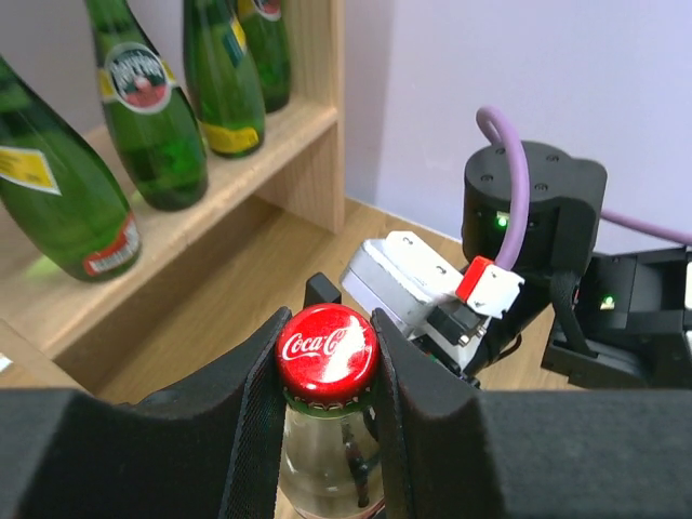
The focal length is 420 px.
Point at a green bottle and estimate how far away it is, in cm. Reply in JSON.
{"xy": [61, 194], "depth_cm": 26.2}
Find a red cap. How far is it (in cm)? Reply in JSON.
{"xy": [328, 348], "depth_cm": 11.1}
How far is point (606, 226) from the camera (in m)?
0.572
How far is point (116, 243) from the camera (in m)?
0.308
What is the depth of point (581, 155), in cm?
52.8
